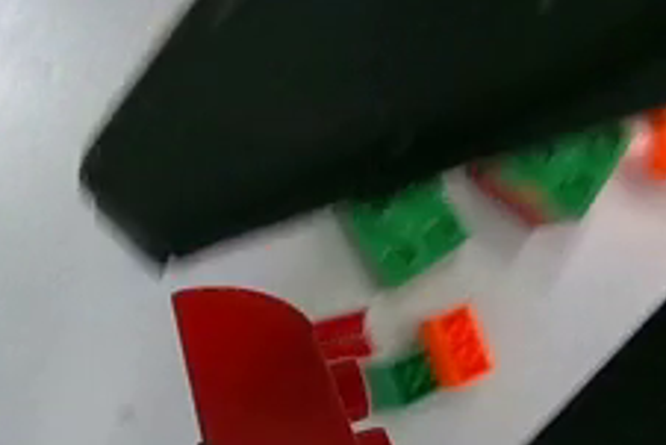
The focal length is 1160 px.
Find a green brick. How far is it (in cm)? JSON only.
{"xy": [408, 228], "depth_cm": 36.6}
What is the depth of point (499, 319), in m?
0.393
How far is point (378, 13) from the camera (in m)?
0.080
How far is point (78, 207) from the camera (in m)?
0.362
